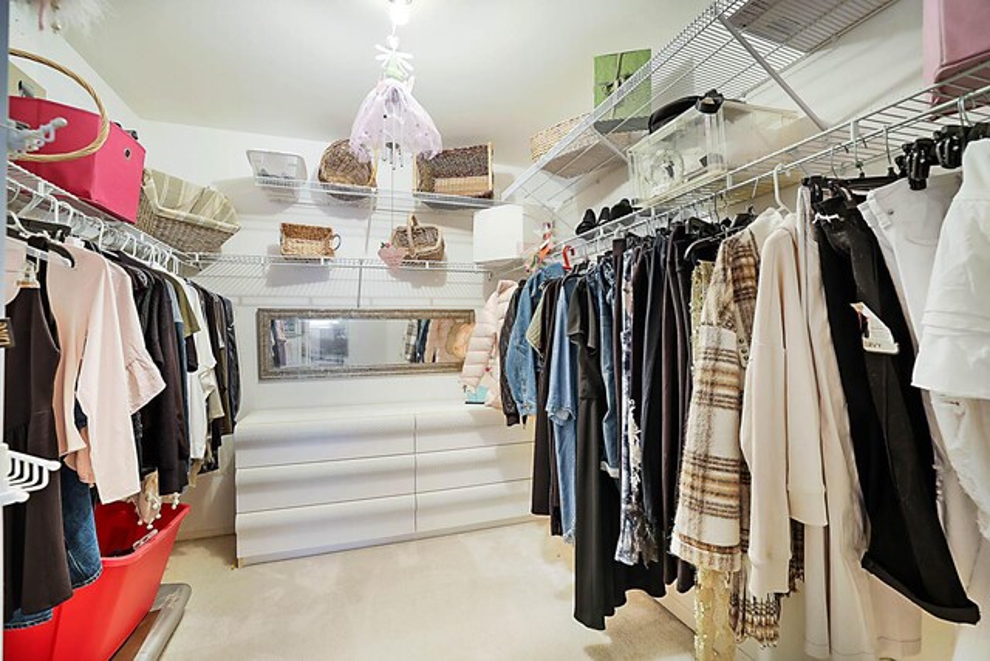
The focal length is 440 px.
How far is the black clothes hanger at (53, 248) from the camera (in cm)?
112.5
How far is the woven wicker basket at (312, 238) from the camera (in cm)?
270.7
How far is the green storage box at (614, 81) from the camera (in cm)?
184.8
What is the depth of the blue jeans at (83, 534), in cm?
116.7
